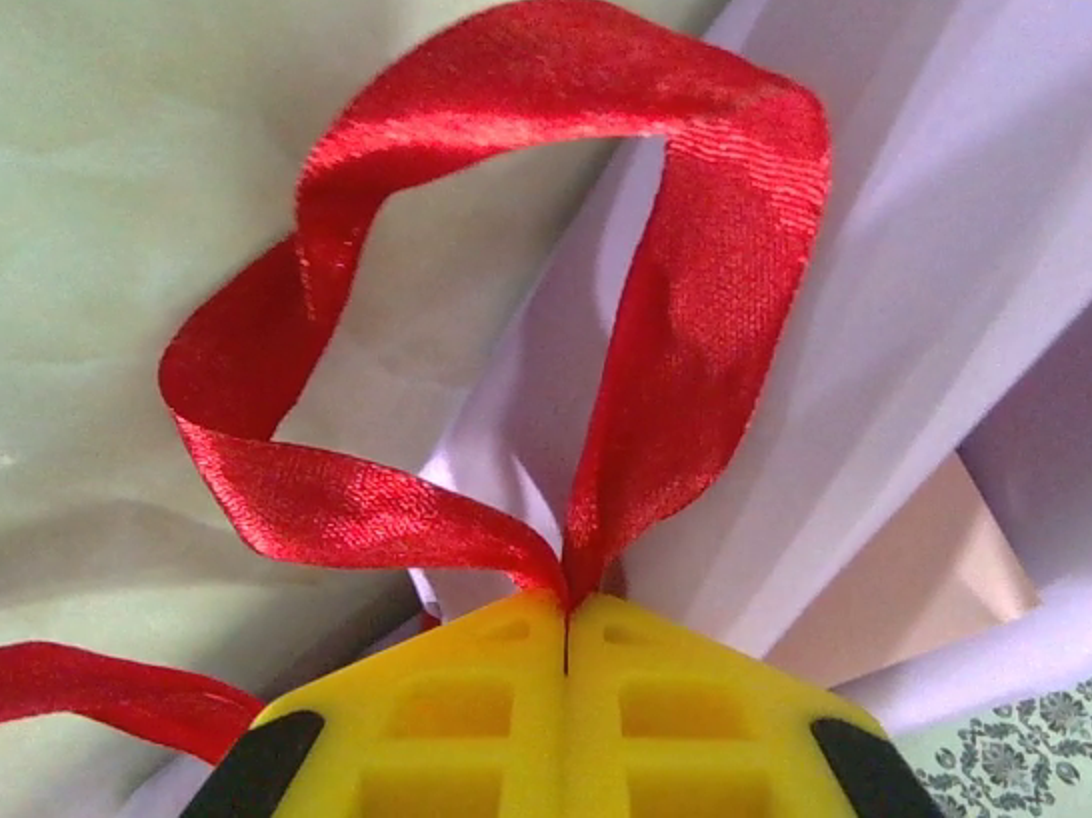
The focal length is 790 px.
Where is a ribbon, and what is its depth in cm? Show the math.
Position in the image: (561, 67)
Endpoints: (329, 564), (711, 48)
Size in the image = sqrt((711 - 329)^2 + (564 - 48)^2) = 642 px
Actual size: about 6.9 cm
Depth = focal length * actual size / size in the image = 790 * 6.9 / 642 = 8.5 cm
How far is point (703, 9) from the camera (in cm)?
10.1
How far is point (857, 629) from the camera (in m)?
0.10
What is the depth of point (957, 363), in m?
0.08
